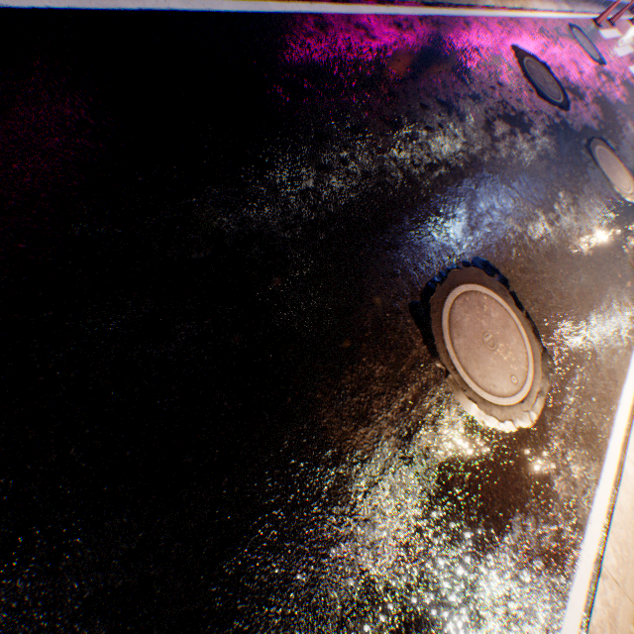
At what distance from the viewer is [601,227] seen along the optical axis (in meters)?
4.58

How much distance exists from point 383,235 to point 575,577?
278 centimetres

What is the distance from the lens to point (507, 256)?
3.24 metres

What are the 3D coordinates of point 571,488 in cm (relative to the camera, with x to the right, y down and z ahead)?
(199, 134, 248)

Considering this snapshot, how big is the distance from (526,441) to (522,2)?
31.8 feet

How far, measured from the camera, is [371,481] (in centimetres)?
181

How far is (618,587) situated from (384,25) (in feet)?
19.3

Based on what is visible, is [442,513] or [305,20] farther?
[305,20]

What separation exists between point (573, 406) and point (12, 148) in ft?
14.3

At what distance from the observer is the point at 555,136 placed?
506cm

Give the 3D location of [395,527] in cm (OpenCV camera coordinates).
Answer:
(44, 118, 178)

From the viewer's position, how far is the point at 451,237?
294cm

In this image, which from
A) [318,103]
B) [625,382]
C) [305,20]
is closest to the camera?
[318,103]

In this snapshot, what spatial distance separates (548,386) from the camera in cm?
279

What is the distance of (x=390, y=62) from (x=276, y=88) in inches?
71.3

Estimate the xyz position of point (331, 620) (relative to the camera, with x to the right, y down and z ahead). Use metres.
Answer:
(0.07, 1.43, 1.49)

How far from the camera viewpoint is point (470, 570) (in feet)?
6.17

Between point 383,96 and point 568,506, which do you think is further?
point 383,96

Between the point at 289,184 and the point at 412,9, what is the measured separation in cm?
415

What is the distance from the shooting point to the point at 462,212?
3160 millimetres

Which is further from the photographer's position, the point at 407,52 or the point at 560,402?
the point at 407,52

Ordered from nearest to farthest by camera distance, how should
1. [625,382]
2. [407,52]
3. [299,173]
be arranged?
1. [299,173]
2. [625,382]
3. [407,52]

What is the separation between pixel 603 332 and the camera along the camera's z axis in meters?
3.55
